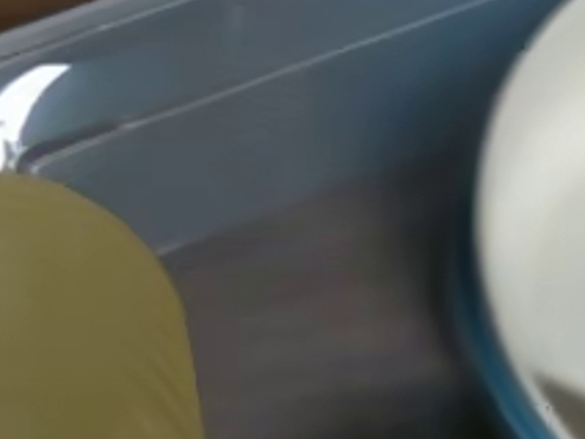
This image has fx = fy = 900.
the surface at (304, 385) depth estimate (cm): 30.0
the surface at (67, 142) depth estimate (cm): 21.9
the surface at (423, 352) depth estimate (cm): 30.7
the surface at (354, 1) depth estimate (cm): 22.3
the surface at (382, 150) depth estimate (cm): 31.4
